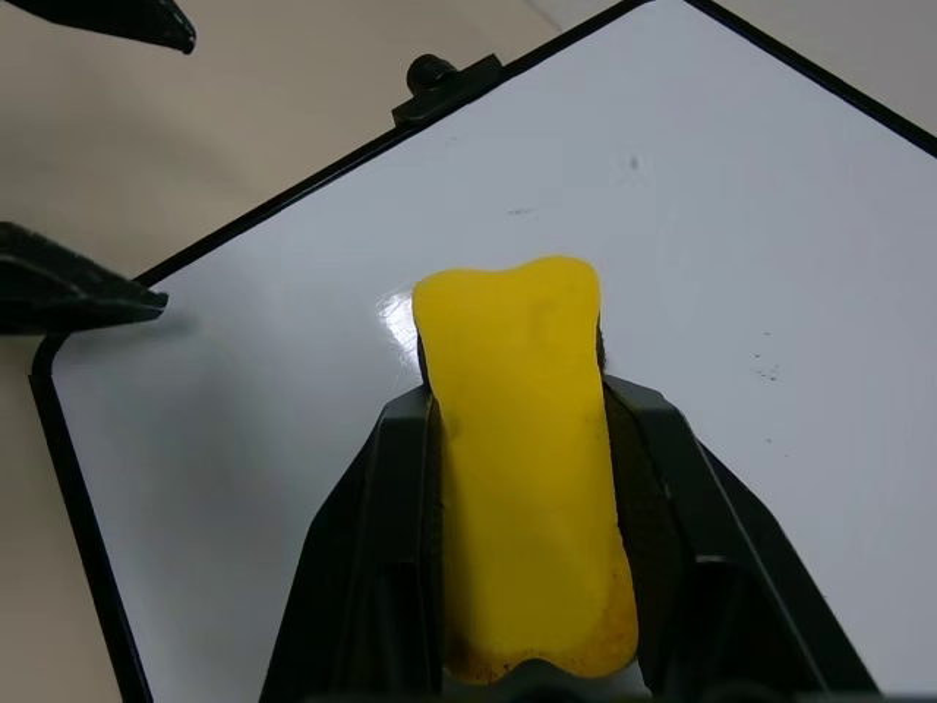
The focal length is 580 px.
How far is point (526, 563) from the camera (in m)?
0.081
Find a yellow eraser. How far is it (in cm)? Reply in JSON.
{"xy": [535, 563], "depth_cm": 8.1}
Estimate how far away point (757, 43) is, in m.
0.150
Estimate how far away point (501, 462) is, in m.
0.086
